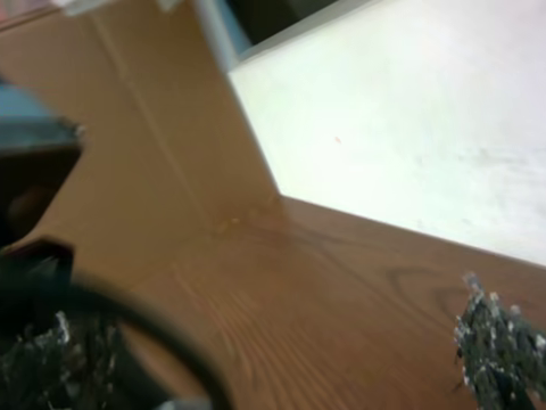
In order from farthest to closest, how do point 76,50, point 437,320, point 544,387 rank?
point 76,50
point 437,320
point 544,387

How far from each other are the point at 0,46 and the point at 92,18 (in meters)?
0.184

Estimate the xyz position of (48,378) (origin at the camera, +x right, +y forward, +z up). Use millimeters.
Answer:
(-42, 69, -33)

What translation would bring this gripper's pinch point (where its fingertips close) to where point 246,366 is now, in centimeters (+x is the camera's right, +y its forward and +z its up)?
(-3.6, 40.4, -18.3)

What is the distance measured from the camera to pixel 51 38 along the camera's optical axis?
0.752 metres

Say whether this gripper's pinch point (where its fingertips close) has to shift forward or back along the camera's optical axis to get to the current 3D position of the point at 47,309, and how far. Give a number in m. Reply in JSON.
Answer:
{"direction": "forward", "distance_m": 0.023}

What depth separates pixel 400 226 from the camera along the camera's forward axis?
25.46 inches

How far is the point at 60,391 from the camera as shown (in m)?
0.075

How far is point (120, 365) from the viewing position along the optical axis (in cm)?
11.7

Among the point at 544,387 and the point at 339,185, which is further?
the point at 339,185

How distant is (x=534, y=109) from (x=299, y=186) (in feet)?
1.891

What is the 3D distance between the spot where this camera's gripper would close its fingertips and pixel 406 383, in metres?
0.355

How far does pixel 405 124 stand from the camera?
1.700 ft

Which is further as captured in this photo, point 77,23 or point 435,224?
point 77,23

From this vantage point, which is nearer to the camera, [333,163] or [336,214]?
[333,163]

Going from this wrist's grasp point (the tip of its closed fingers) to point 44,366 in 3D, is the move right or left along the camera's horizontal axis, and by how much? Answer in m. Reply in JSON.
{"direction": "left", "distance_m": 0.042}

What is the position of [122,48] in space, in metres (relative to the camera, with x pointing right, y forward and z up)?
(-0.334, 0.812, 0.347)

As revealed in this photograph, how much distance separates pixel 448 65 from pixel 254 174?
631 millimetres

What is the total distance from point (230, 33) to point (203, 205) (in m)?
0.433

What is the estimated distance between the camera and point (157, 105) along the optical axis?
86.2cm

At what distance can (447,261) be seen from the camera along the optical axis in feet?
1.715

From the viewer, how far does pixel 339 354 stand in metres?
0.452

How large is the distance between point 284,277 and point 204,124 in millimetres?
460

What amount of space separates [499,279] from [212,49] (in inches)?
30.65

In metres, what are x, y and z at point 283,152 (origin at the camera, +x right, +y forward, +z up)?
(0.026, 0.883, 0.127)

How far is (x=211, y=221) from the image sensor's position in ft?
3.162

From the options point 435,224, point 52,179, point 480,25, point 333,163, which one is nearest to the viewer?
point 52,179
